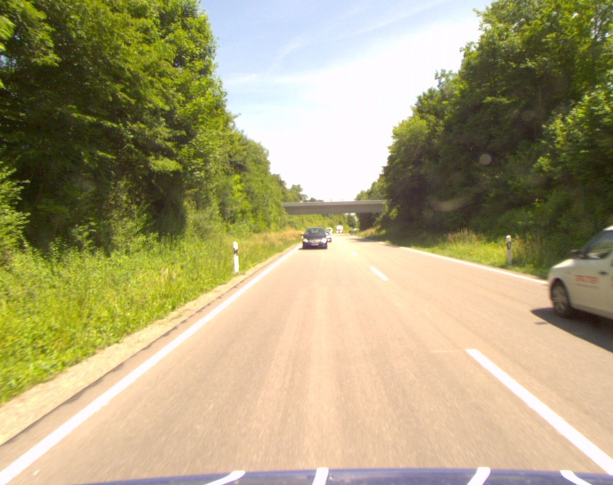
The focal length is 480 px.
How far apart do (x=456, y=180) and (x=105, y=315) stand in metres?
32.8

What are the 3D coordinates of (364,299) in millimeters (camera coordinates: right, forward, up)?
(1312, 10605, -1268)

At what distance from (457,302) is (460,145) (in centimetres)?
3168

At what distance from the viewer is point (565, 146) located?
23.1 m

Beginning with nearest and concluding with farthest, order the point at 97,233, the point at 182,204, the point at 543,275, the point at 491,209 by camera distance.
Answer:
the point at 543,275 → the point at 97,233 → the point at 182,204 → the point at 491,209

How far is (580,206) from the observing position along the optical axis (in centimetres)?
2091

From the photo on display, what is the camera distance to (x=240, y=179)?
4091 cm

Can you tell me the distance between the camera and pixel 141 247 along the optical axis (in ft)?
60.9

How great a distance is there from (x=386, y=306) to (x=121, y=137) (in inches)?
514

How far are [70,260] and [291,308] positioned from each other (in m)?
7.39

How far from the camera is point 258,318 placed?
8.98 m

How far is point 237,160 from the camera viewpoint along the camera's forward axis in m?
41.4

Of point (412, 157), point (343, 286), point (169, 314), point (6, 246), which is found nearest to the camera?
point (169, 314)

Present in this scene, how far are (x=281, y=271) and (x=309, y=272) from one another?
4.09 ft

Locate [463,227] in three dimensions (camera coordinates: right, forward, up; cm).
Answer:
(1222, 3653, 118)

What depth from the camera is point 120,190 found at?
1712cm

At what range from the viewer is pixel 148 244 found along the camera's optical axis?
1932cm

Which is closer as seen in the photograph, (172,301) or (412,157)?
(172,301)

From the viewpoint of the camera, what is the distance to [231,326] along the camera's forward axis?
8224 mm

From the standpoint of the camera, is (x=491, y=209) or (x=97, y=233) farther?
(x=491, y=209)

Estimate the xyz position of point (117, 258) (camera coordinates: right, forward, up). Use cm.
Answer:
(-626, 1614, -54)

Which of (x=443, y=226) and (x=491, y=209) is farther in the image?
(x=443, y=226)

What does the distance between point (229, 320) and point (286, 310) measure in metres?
1.35
